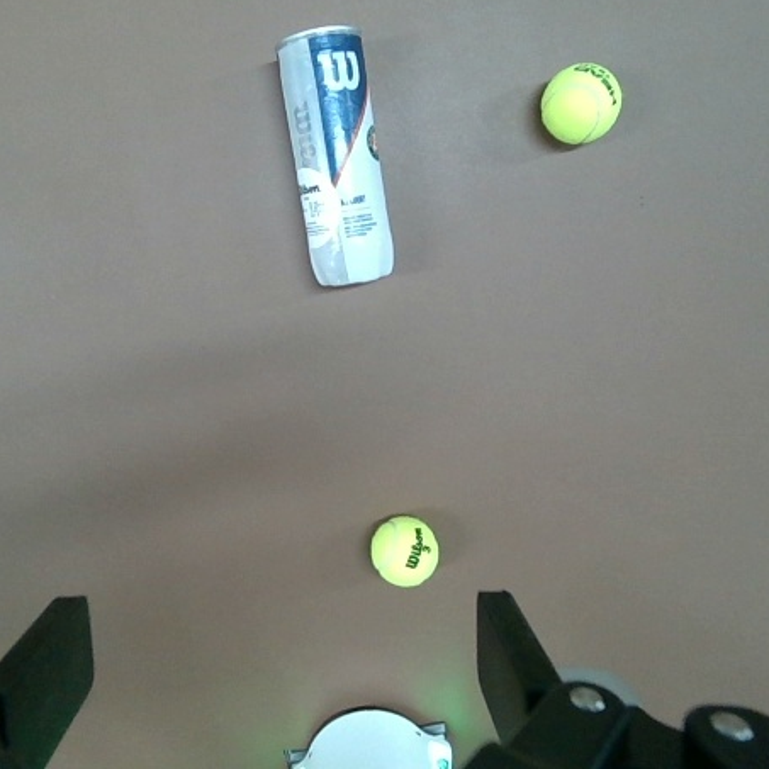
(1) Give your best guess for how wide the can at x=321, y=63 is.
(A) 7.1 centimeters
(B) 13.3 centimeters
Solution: (A)
